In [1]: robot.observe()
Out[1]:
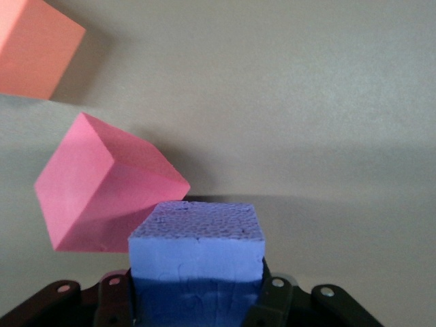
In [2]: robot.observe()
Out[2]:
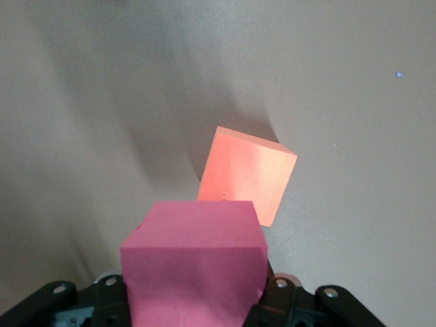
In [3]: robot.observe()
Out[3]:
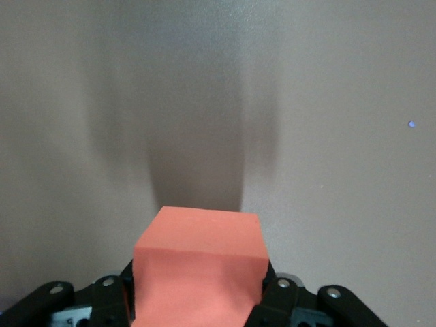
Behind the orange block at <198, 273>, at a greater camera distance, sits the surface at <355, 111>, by 84 mm.
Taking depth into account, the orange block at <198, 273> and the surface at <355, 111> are 168 mm apart.
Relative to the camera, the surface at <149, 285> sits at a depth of 120 mm.
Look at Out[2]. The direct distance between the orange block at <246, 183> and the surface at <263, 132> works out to 72 mm.
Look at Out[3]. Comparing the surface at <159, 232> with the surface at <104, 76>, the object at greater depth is the surface at <104, 76>.
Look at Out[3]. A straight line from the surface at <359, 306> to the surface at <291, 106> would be 143 mm long.
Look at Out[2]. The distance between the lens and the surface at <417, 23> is 227 mm.
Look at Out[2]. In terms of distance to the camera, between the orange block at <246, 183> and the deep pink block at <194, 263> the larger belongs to the orange block.
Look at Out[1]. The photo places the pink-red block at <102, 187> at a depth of 130 mm.
